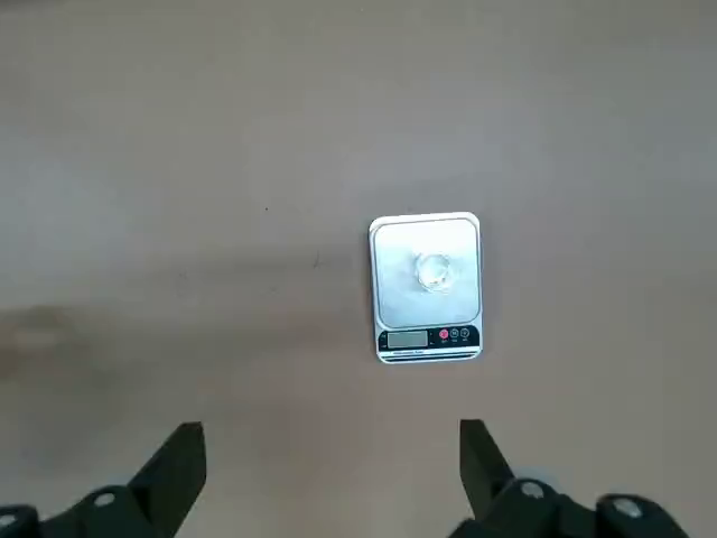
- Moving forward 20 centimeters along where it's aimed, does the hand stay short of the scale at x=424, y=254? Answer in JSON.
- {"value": true}
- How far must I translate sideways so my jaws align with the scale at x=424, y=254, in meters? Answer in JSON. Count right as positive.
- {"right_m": 0.091}
